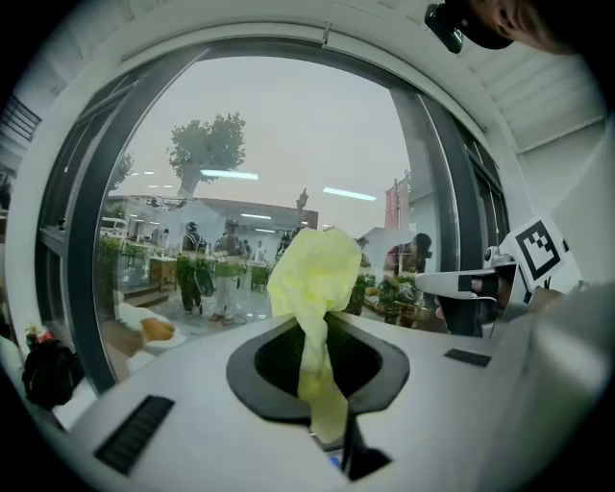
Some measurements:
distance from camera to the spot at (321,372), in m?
Around 0.090 meters.

